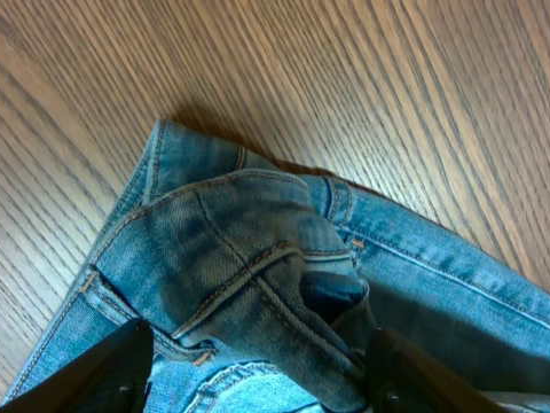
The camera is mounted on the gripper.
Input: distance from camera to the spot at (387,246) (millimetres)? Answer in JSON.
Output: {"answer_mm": 184}
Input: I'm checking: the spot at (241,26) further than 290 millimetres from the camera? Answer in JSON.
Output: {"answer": false}
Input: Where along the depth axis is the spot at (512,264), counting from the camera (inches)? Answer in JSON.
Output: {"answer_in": 7.9}
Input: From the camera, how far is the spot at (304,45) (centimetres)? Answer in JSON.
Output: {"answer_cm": 16.9}
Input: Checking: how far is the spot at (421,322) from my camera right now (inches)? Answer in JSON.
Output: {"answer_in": 7.7}
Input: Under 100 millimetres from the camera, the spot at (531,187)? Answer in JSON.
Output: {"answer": false}
